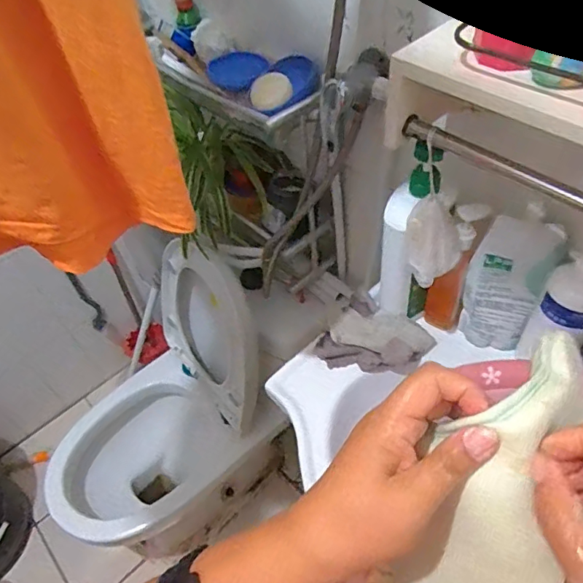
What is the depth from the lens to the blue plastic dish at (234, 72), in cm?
76.3
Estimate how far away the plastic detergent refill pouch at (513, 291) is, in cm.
63.5
